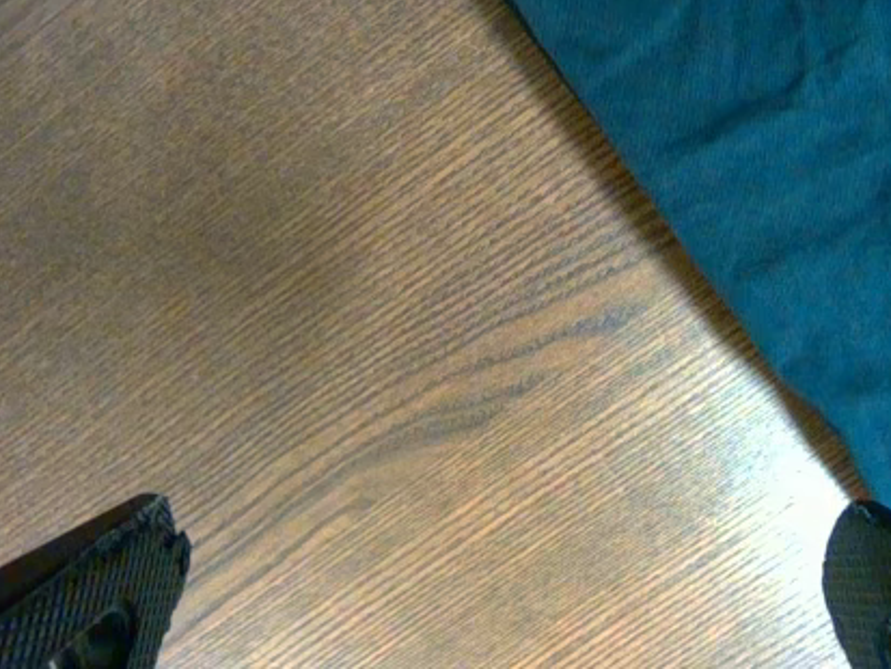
The navy garment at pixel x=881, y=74 is the target. How far do I shift sideways and vertically to align? Round it.
0.10 meters to the right / 0.04 meters up
Along the gripper's pointing direction, how far is the fingertip plane from the navy garment? Round it.
0.12 meters
